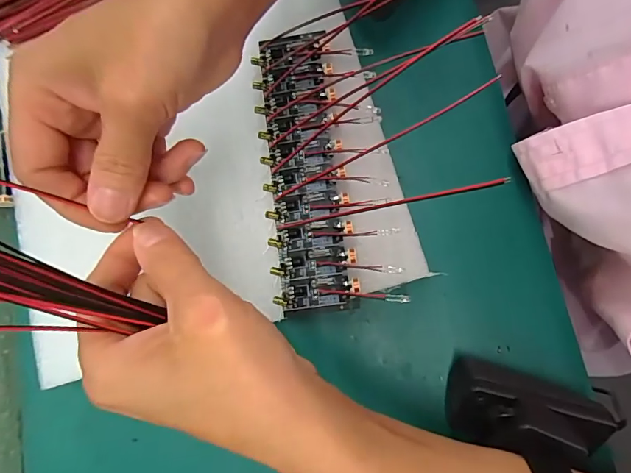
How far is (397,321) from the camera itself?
0.235m

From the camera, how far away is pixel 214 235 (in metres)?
0.243

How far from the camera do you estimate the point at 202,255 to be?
241 millimetres

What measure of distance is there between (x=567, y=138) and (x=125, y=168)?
0.651 ft

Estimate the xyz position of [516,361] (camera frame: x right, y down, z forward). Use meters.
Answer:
(0.109, 0.068, 0.226)

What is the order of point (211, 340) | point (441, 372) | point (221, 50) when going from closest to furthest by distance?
1. point (211, 340)
2. point (221, 50)
3. point (441, 372)

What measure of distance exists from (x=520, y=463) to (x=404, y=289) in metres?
0.095

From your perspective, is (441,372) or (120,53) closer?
(120,53)

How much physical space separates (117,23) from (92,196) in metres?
0.062

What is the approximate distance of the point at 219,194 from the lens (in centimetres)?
24.5

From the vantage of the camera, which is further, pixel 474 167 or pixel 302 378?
pixel 474 167

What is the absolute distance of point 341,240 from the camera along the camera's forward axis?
0.231 metres

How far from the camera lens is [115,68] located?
0.143 metres

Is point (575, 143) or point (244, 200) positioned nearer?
point (575, 143)

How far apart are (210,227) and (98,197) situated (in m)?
0.084

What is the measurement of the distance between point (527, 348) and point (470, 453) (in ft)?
0.267

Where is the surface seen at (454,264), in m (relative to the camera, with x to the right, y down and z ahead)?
(0.078, 0.016, 0.232)

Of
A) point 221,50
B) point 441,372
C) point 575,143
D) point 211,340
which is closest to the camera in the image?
point 211,340

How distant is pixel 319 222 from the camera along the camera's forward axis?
23.4 centimetres

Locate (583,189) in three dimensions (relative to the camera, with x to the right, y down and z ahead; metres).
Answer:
(0.127, -0.022, 0.193)

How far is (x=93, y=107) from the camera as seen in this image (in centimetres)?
15.9

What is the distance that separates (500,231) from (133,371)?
19.1 centimetres

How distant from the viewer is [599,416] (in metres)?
0.190
